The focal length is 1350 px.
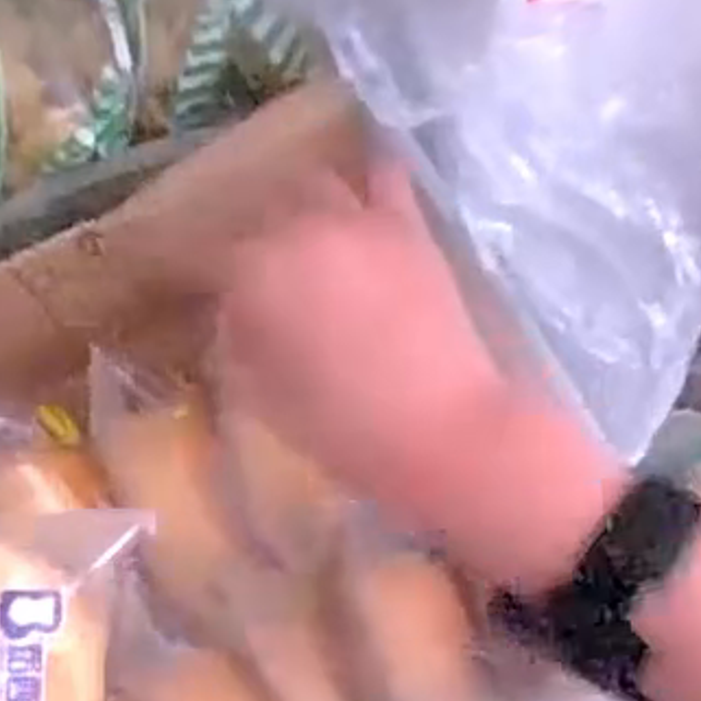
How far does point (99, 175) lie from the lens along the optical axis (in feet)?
1.936

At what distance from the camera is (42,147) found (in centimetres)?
55.4

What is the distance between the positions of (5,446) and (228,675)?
0.135 metres

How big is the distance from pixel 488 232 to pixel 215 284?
0.383ft

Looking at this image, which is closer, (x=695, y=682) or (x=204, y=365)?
(x=695, y=682)

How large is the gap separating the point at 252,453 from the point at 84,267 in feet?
0.338

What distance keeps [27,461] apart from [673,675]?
30.6 centimetres

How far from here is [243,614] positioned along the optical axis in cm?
54.8

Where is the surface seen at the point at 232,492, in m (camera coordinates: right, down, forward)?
(-0.050, 0.060, 0.563)

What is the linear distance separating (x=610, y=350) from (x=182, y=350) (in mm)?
176

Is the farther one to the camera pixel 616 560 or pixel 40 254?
pixel 40 254

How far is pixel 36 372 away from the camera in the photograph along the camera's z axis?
0.562 metres

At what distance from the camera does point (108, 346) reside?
56.5cm

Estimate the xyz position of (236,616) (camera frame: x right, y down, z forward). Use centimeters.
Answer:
(-4.7, 11.0, 54.7)

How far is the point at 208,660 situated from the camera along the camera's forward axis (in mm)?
546

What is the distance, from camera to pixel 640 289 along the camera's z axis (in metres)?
0.521

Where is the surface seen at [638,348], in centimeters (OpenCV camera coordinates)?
(11.1, 0.0, 52.4)

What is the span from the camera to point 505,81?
20.53 inches

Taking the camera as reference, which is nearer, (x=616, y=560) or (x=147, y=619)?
(x=616, y=560)

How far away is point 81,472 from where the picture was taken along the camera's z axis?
574mm

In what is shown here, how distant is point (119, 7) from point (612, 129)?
0.685ft
